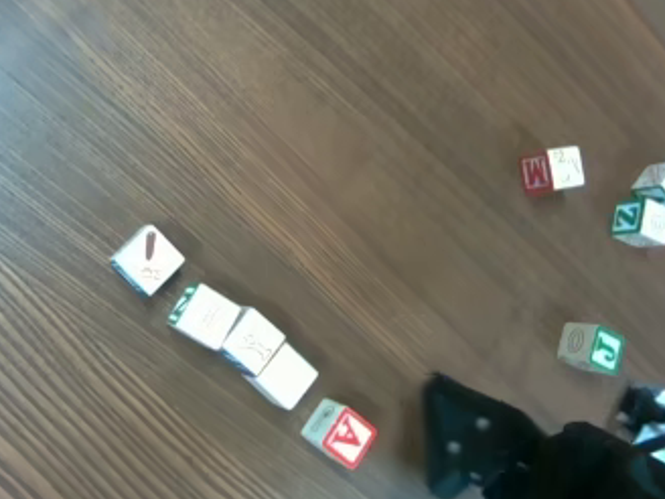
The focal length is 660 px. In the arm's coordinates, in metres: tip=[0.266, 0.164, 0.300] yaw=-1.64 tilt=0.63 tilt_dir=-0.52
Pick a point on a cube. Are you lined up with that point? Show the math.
Cube: at (347, 437)
Spot straight below the gripper: (80, 328)
Gap right in the image ≈ 0.164 m
Gap up in the image ≈ -0.067 m
Image right, in the arm's axes = (cos(yaw), sin(yaw)) = (cos(-1.64), sin(-1.64)) = (-0.069, -0.998)
Image up, in the arm's axes = (-sin(yaw), cos(yaw)) = (0.998, -0.069)
Move = gap right × image right + gap up × image up = 0.164 × (-0.069, -0.998) + (-0.067) × (0.998, -0.069) = (-0.078, -0.159) m
Target = tip + move = (0.266, 0.164) + (-0.078, -0.159) = (0.188, 0.005) m
Length of the move = √((-0.078)² + (-0.159)²) = 0.177 m
Lined up (within 0.02 m)? 0.177 ≥ 0.02, so no
